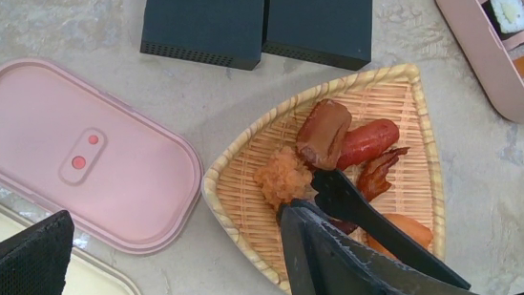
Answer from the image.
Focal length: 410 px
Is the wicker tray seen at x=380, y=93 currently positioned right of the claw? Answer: yep
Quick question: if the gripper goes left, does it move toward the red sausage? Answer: nope
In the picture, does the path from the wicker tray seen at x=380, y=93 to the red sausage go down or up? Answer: down
